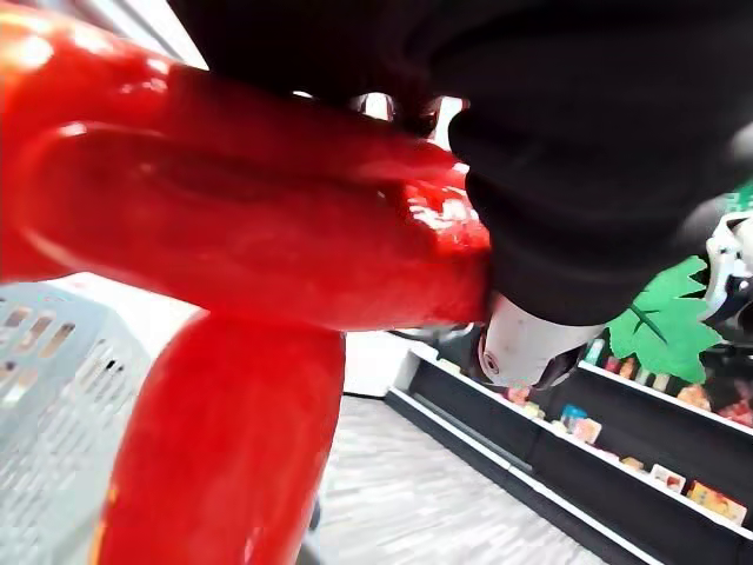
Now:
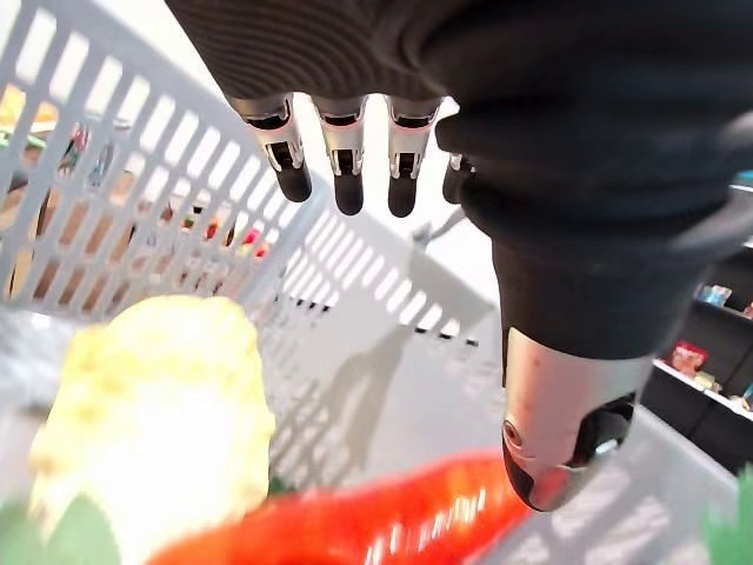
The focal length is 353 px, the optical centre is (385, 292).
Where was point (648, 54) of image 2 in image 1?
on the gripper
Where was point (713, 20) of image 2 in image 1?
on the gripper
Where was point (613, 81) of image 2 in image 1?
on the gripper
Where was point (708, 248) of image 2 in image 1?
on the gripper
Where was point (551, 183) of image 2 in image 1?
on the gripper
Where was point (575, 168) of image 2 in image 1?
on the gripper
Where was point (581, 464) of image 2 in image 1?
on the gripper
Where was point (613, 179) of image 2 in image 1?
on the gripper
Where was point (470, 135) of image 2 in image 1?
on the gripper
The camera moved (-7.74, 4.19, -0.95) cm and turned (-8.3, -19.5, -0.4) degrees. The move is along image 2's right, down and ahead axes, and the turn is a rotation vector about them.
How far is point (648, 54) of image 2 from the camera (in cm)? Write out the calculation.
Match in image 1: it moves with the camera, so can't triangulate
Estimated depth ≈ 4.3 cm
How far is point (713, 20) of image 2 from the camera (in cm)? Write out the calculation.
Match in image 1: it moves with the camera, so can't triangulate
Estimated depth ≈ 4.1 cm
